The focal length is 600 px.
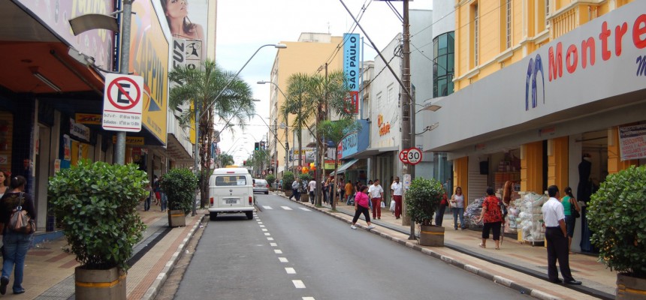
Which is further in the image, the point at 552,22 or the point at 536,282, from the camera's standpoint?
the point at 552,22

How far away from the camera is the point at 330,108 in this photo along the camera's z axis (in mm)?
39000

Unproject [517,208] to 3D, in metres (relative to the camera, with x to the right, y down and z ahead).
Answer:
(6.01, 1.82, 18.36)

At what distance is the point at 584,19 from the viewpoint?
14.0m

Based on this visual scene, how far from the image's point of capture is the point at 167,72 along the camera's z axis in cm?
2584

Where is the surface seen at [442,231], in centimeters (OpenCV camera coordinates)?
(331, 225, 1644)

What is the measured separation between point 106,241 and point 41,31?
3.38 metres

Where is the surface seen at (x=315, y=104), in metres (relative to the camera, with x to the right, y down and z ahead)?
(-0.45, -2.88, 37.75)

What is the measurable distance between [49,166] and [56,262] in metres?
5.46

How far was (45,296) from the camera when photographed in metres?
8.55

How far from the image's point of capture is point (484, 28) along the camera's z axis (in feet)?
66.8

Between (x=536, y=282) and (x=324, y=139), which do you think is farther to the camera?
(x=324, y=139)

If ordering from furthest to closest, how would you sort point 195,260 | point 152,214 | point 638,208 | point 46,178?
point 152,214 > point 46,178 > point 195,260 > point 638,208

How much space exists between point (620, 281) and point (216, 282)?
21.1 ft

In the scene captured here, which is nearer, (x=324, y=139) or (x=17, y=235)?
(x=17, y=235)

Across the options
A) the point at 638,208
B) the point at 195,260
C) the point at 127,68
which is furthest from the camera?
the point at 195,260

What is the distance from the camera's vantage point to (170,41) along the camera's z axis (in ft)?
97.2

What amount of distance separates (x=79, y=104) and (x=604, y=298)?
42.5ft

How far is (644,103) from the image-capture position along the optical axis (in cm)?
1204

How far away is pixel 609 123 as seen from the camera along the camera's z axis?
43.6 feet

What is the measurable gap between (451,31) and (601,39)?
626 inches

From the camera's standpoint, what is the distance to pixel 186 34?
208ft

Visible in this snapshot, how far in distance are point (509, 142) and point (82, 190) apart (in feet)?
47.2
